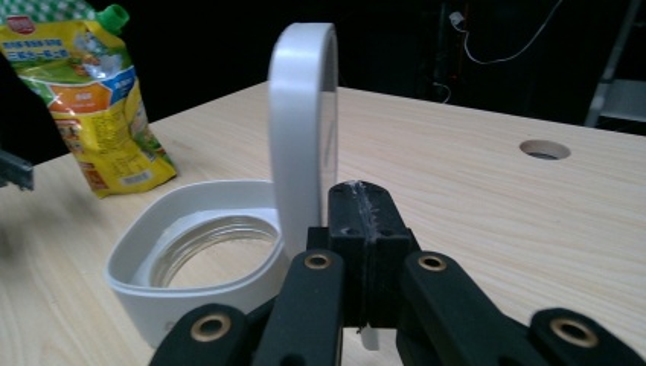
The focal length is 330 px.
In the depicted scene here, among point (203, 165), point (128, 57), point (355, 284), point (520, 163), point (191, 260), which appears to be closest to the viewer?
point (355, 284)

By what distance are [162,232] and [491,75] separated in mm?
1537

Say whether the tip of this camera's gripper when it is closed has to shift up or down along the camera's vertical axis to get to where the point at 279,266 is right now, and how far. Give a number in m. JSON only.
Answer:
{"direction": "down", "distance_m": 0.022}

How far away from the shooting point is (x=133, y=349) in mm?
211

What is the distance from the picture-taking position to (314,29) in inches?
4.85

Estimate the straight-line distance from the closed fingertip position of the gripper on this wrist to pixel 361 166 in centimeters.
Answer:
26.9

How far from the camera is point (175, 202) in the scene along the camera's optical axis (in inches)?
6.80

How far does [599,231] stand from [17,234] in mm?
533

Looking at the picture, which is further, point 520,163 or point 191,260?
point 520,163

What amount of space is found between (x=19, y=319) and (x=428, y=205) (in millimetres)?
338

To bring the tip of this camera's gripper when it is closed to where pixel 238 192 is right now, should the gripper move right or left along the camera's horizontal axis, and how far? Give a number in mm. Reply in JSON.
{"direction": "left", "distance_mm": 54}

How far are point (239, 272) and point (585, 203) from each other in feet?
0.983

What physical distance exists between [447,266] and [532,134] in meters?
0.414

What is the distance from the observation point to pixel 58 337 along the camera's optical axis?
226 mm

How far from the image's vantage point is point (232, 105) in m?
0.608

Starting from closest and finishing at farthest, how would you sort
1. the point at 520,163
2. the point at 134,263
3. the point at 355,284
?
the point at 355,284 → the point at 134,263 → the point at 520,163

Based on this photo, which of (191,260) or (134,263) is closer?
(134,263)

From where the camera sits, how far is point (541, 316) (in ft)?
0.182

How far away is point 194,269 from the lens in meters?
0.267

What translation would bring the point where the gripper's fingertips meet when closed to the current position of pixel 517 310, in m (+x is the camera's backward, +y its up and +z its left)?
(-0.096, -0.074, -0.115)

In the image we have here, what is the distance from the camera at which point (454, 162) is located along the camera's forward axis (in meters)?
0.366

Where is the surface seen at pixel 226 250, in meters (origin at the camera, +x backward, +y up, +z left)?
(-0.282, -0.058, 0.082)

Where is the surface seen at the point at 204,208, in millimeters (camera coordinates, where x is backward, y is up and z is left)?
(-181, -14, 64)

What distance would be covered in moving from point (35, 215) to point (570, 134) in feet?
2.033

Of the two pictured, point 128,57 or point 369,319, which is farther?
point 128,57

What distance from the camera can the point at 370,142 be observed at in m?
0.427

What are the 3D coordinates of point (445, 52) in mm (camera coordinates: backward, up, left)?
(-1663, 656, -621)
